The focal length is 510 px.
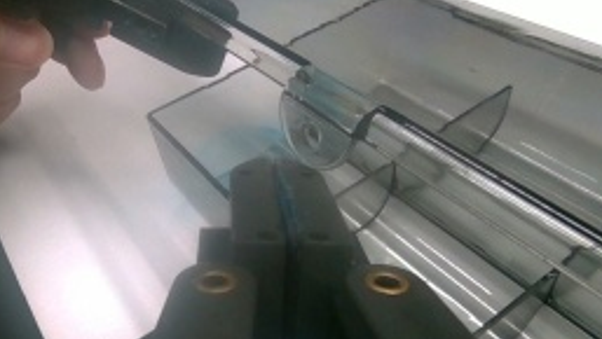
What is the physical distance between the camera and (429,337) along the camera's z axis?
0.200ft

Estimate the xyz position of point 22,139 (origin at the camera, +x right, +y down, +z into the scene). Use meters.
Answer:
(-0.143, -0.016, 0.245)

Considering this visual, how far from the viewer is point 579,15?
288 millimetres

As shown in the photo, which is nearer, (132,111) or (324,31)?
(324,31)

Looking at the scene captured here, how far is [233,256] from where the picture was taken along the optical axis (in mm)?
79

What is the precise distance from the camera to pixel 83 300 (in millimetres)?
172

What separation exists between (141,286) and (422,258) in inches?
3.86

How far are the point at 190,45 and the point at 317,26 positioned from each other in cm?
6.8

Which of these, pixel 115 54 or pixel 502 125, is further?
pixel 115 54

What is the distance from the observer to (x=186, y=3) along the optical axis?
16.0 centimetres

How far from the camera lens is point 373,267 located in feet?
0.248

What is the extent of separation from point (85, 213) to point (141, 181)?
28 mm

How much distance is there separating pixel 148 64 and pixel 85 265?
0.141 metres

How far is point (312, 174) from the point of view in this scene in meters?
0.103

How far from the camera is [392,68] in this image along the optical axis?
251mm

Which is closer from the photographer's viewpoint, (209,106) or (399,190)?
(399,190)

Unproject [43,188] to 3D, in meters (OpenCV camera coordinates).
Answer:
(-0.117, 0.008, 0.217)
